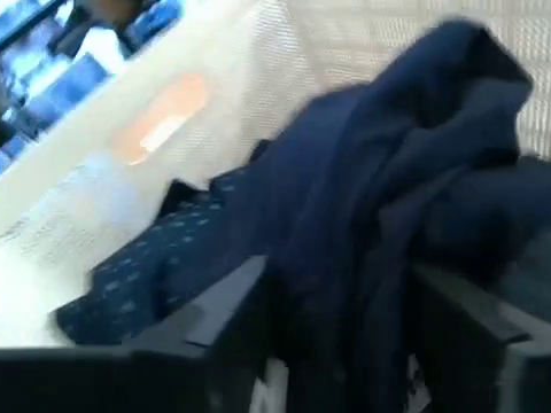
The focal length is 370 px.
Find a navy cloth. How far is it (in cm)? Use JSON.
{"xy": [396, 145], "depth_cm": 8.6}
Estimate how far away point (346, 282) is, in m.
0.08
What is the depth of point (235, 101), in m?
0.29
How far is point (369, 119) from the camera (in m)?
0.09
